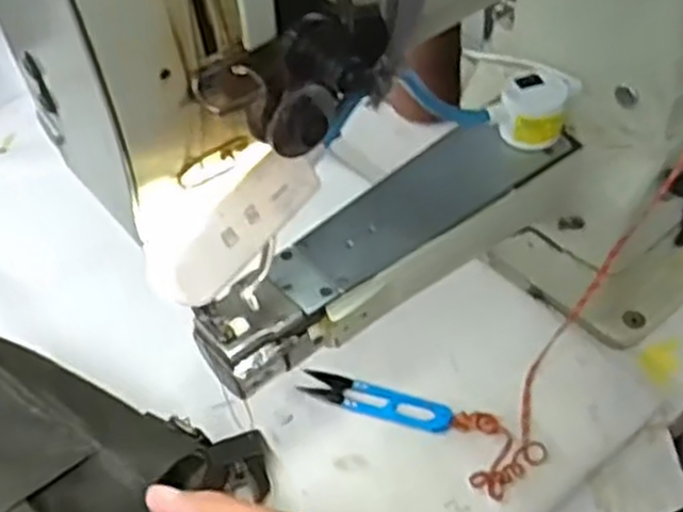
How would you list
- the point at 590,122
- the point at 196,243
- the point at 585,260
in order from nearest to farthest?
the point at 196,243, the point at 590,122, the point at 585,260

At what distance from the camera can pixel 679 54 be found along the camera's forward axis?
1.449 ft

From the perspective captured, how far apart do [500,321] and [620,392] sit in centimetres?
9.1

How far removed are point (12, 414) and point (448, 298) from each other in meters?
0.290

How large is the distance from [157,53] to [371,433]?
0.328m

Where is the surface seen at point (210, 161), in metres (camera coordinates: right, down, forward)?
(-0.048, -0.034, 0.310)

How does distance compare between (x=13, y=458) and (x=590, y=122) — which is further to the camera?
(x=590, y=122)

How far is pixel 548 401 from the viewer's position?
52.4cm

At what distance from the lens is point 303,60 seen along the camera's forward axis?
280 mm

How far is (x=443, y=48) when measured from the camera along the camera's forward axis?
674 millimetres

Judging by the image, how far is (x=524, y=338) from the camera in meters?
0.551

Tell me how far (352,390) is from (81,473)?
184 mm

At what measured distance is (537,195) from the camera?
0.475m

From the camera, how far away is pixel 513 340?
21.79 inches

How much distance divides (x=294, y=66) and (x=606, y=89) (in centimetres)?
26.4

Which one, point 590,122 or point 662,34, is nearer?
point 662,34

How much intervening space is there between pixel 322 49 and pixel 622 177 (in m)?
0.266

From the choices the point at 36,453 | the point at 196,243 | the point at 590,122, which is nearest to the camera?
the point at 196,243

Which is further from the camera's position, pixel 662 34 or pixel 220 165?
pixel 662 34

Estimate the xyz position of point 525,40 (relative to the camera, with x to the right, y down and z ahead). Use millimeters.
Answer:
(114, -133, 518)

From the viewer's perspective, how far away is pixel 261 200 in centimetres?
30.8

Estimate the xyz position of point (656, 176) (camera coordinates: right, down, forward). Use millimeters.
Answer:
(181, -45, 478)

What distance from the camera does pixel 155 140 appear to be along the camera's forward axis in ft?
0.915
